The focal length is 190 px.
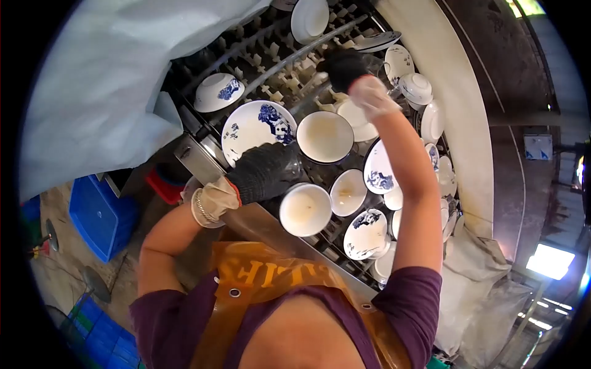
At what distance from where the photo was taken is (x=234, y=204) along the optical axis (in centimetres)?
26.6

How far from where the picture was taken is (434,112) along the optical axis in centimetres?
46.1

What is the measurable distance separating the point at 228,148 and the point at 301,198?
187 mm

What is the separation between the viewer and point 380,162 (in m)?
0.44

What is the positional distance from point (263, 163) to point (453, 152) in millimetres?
712

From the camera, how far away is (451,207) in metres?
0.76

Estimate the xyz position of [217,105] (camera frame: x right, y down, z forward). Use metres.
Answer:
(-0.168, -0.143, 0.298)

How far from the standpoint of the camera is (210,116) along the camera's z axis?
349 mm

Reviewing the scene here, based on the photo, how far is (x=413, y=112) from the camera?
482 millimetres

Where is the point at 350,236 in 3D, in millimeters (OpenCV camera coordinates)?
(112, 146, 494)

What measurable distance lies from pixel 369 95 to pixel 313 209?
260mm

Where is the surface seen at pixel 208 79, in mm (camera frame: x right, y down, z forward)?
(-195, -201, 291)

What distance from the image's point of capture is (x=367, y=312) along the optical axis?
19.0cm

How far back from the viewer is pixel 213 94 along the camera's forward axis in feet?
0.95

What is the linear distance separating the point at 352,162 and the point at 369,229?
20.8 centimetres

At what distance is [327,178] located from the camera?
17.97 inches

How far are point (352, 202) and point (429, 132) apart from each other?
33.0cm
